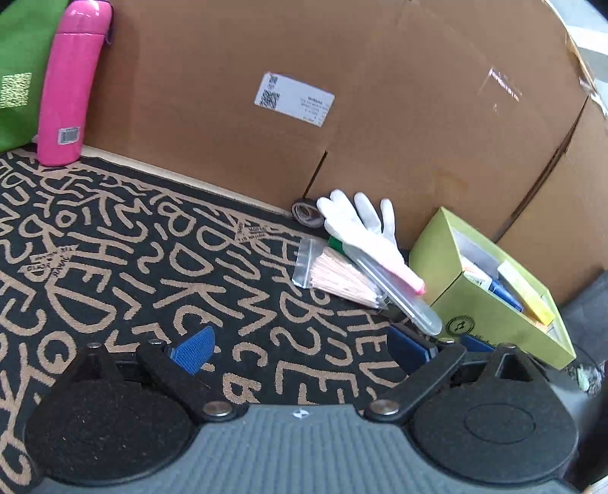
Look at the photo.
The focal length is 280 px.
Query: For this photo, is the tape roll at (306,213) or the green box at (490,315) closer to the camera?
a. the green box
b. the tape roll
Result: a
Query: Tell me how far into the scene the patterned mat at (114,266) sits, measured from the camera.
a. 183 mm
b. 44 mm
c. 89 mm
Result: a
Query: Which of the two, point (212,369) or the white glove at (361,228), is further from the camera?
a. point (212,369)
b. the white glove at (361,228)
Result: b
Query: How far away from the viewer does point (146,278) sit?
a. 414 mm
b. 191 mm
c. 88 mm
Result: b
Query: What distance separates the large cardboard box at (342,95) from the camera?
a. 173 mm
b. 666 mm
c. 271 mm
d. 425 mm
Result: c
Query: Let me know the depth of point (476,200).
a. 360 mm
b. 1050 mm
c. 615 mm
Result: a
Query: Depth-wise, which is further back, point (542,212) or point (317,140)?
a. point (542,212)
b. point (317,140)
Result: a
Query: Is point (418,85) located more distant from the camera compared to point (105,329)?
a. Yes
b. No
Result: a
